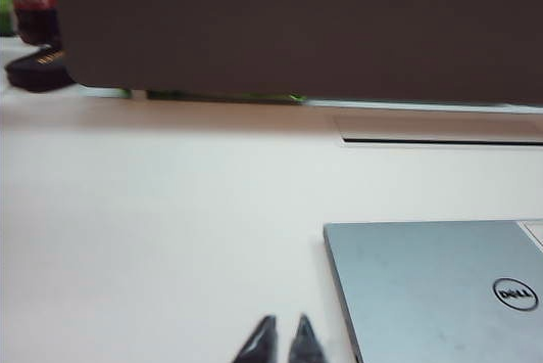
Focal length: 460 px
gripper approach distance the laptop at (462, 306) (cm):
23
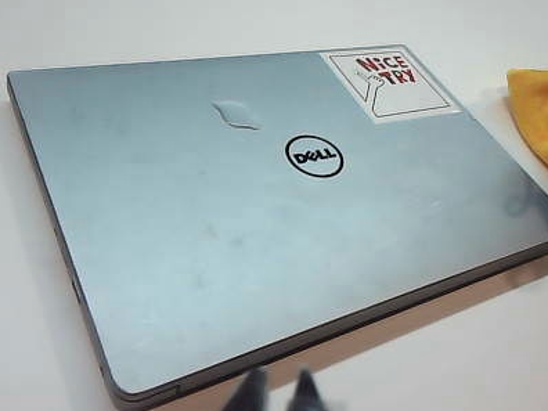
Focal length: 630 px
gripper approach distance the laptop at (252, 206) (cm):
24
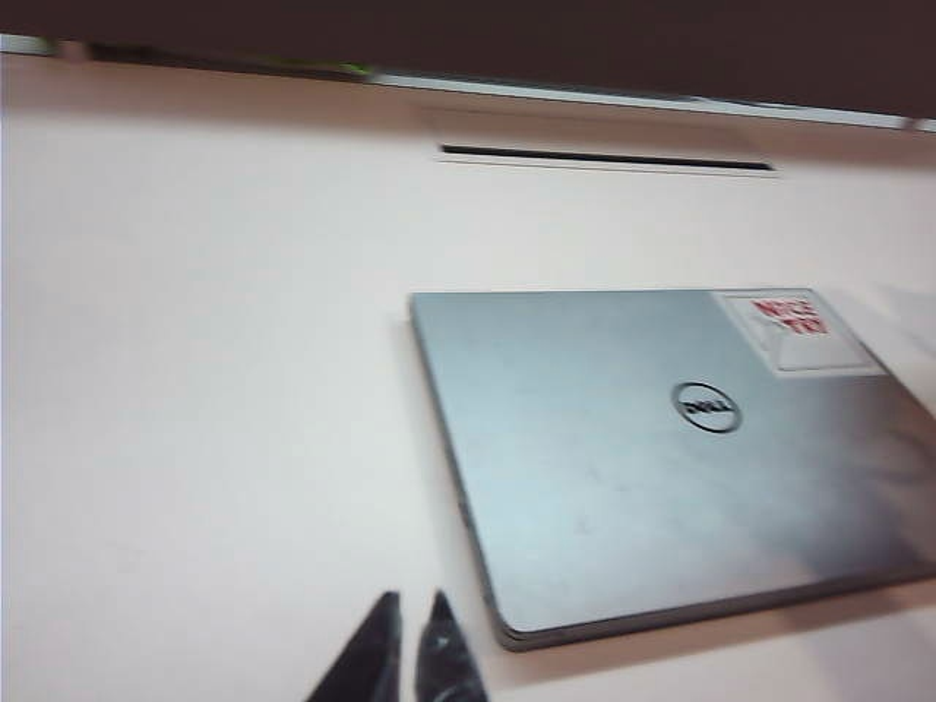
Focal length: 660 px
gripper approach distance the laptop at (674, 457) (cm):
23
